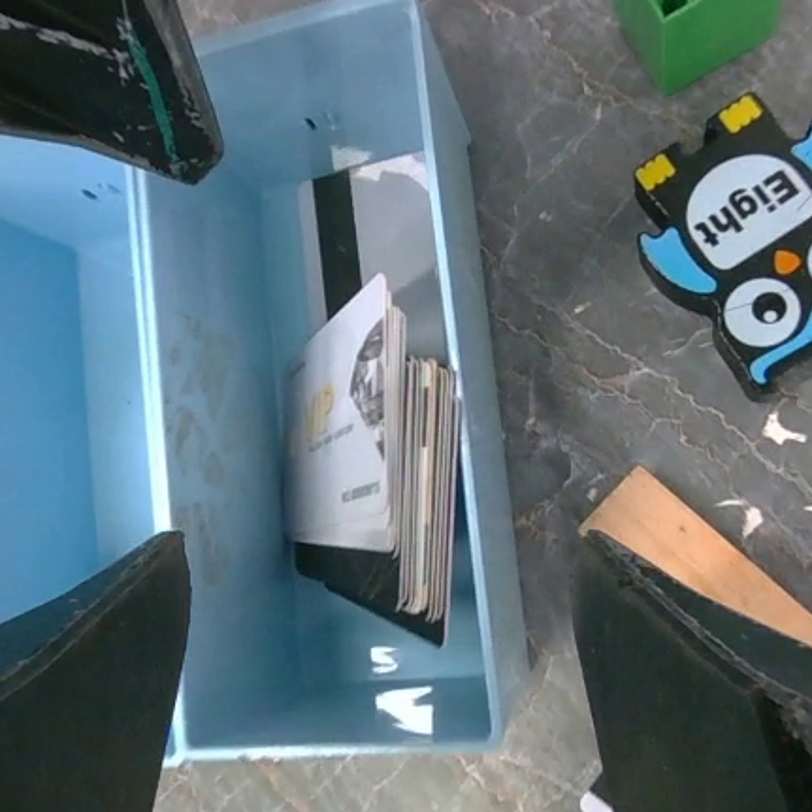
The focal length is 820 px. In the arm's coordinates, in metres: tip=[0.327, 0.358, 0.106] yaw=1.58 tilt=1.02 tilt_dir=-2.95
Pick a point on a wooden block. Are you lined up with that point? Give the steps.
Wooden block: at (643, 517)
Going straight down, the gripper lands at: (414, 545)
Offset right in the picture: about 0.047 m
Offset up in the picture: about 0.008 m
Picture right, in the arm's axes = (cos(yaw), sin(yaw)) = (cos(1.58), sin(1.58)) = (-0.009, 1.000)
Picture up, in the arm's axes = (-sin(yaw), cos(yaw)) = (-1.000, -0.009)
Move = offset right * picture right + offset up * picture up = 0.047 * (-0.009, 1.000) + 0.008 * (-1.000, -0.009) = (-0.008, 0.047) m
New position = tip + move = (0.327, 0.358) + (-0.008, 0.047) = (0.319, 0.405) m
Length of the move = sqrt((-0.008)^2 + 0.047^2) = 0.048 m
Lined up (within 0.02 m)? 0.048 >= 0.02, so no
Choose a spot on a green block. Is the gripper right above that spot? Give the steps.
Green block: at (688, 36)
Going straight down, the gripper lands at: (414, 545)
Offset right in the picture: about 0.062 m
Offset up in the picture: about 0.127 m
Picture right, in the arm's axes = (cos(yaw), sin(yaw)) = (cos(1.58), sin(1.58)) = (-0.009, 1.000)
Picture up, in the arm's axes = (-sin(yaw), cos(yaw)) = (-1.000, -0.009)
Move = offset right * picture right + offset up * picture up = 0.062 * (-0.009, 1.000) + 0.127 * (-1.000, -0.009) = (-0.128, 0.061) m
New position = tip + move = (0.327, 0.358) + (-0.128, 0.061) = (0.199, 0.419) m
Length of the move = sqrt((-0.128)^2 + 0.061^2) = 0.142 m
Lined up (within 0.02 m)? 0.142 >= 0.02, so no
